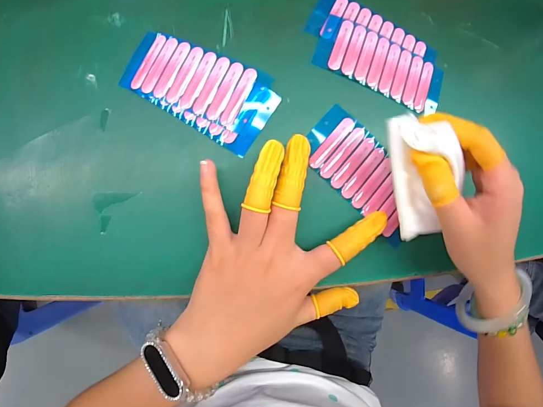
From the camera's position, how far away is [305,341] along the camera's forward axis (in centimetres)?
41.9

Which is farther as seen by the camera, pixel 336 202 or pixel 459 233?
pixel 336 202

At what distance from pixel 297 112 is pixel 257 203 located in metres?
0.090

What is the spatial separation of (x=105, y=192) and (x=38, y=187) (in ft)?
0.228

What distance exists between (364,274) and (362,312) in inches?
8.40

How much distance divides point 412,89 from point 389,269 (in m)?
0.158

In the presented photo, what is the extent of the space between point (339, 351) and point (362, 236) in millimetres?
252

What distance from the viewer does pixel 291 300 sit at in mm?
229

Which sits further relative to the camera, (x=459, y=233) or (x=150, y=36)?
(x=150, y=36)

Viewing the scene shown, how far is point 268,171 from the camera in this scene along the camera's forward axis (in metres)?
0.223

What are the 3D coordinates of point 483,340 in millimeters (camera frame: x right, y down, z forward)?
(208, 127, 264)

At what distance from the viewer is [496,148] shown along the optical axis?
17.7 centimetres

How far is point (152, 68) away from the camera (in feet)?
0.817

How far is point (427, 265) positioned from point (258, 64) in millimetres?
223

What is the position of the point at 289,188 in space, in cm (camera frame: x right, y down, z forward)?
(1.2, -1.0, 23.2)

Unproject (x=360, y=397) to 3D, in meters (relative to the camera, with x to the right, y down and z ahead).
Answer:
(0.106, 0.218, 0.334)

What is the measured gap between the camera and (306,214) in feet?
0.870

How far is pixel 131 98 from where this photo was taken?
0.254m

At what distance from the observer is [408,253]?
27.6 centimetres

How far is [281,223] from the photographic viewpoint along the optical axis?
232mm
